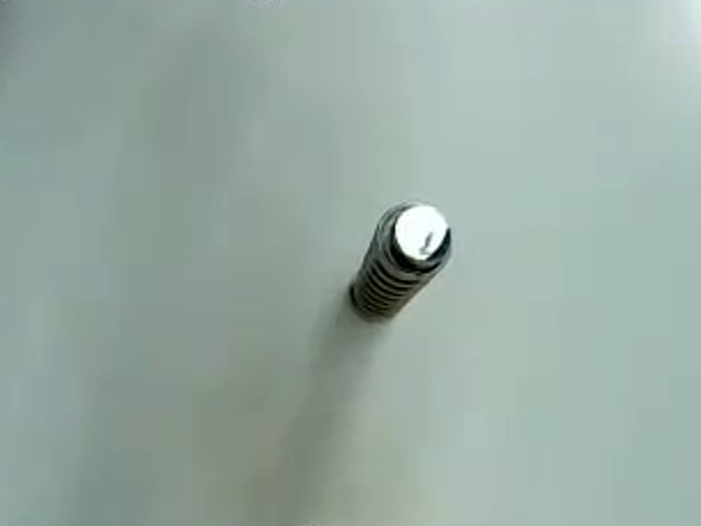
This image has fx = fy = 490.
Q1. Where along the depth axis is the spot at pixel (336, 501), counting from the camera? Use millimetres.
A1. 132 mm

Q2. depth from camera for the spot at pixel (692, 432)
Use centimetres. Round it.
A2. 15 cm

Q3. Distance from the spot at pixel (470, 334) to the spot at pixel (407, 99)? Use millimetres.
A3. 85 mm

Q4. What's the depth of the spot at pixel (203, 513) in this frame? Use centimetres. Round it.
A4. 13 cm

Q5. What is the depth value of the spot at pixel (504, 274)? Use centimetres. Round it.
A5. 16 cm

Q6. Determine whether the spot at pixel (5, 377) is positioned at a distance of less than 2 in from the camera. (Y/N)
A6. N

